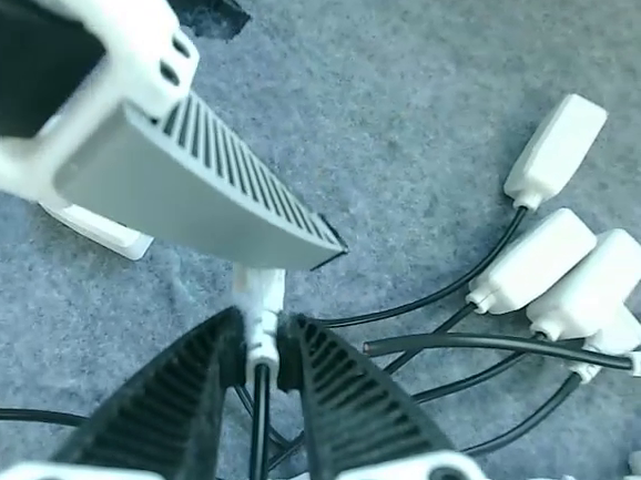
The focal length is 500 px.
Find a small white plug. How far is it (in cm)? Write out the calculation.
Location: (533, 263)
Edges: (478, 312), (581, 220)
Span in the image = sqrt((581 - 478)^2 + (312 - 220)^2) = 138 px
Real span: about 5.8 cm
Depth = focal length * real span / span in the image = 500 * 5.8 / 138 = 21.0 cm
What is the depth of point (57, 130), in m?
0.081
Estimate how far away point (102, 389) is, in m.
0.204
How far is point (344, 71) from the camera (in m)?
0.274
